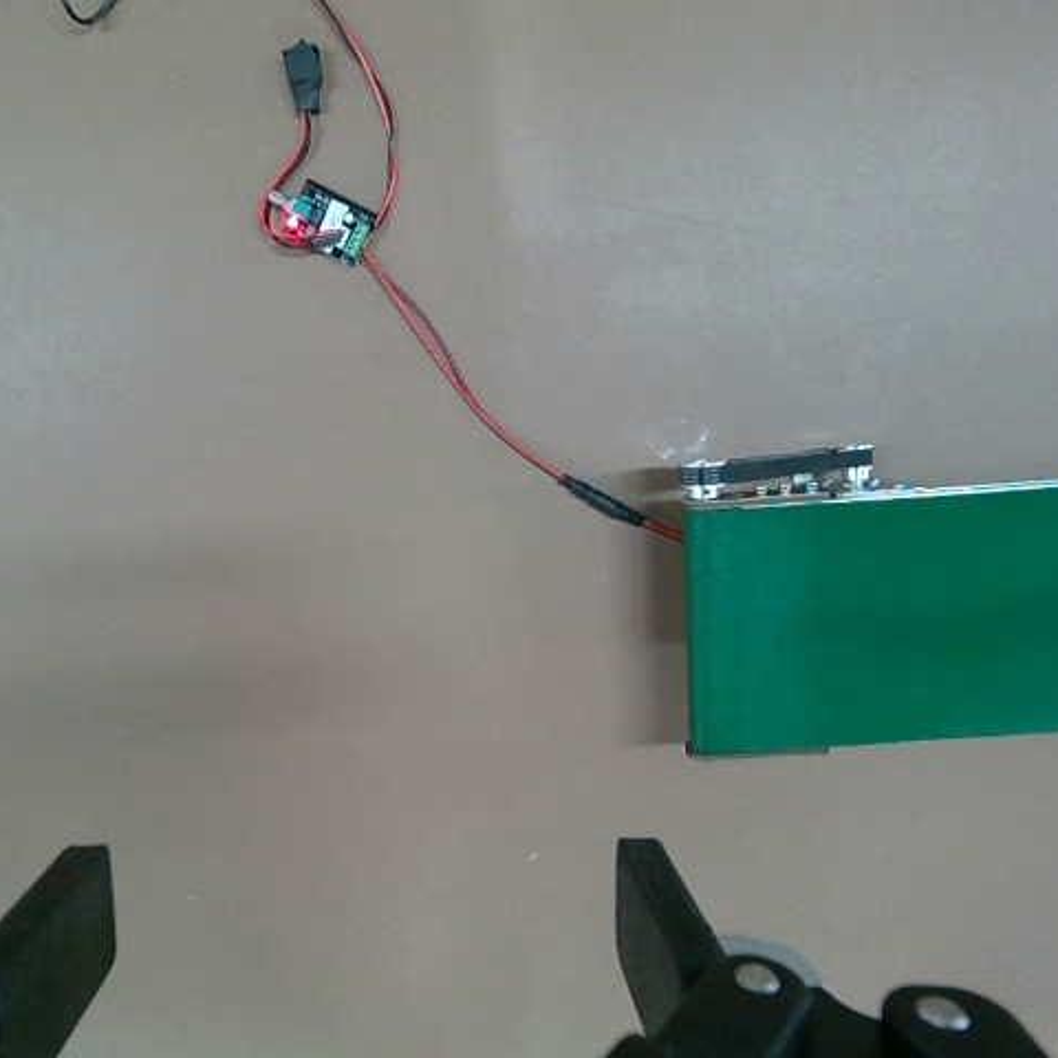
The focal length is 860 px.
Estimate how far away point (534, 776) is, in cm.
59.2
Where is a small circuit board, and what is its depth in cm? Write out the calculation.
Pixel: (320, 210)
Opposite edges: (290, 203), (366, 241)
Apparent span = √((366 - 290)² + (241 - 203)²) = 85 px
True span ≈ 5.2 cm
Depth = focal length × true span / apparent span = 860 × 5.2 / 85 = 52.6 cm
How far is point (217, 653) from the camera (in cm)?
58.5
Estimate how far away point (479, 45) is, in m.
0.51
